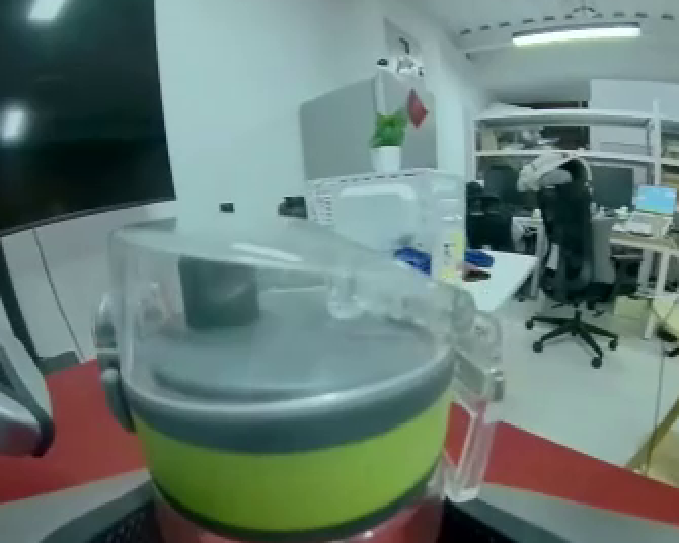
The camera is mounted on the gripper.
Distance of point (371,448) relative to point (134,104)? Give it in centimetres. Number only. 103.3
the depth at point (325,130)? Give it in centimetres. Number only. 153.5
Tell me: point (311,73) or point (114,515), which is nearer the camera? point (114,515)
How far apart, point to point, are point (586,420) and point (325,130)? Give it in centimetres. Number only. 189.7
